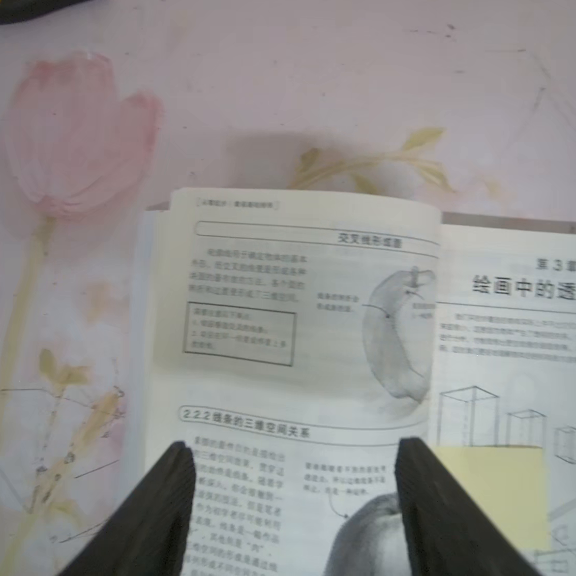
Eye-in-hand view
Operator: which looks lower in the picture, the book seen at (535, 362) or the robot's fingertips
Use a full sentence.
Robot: The robot's fingertips are lower in the picture.
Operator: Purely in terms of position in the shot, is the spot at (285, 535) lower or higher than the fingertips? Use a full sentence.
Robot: The spot at (285, 535) is lower in the shot.
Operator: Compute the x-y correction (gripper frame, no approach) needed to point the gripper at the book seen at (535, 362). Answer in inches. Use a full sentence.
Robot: The alignment correction needed for the book seen at (535, 362) in the gripper frame is 5.1 in right and 1.7 in down.
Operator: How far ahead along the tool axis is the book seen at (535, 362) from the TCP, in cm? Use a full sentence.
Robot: The axial distance from the jaws to the book seen at (535, 362) is 8.5 cm.
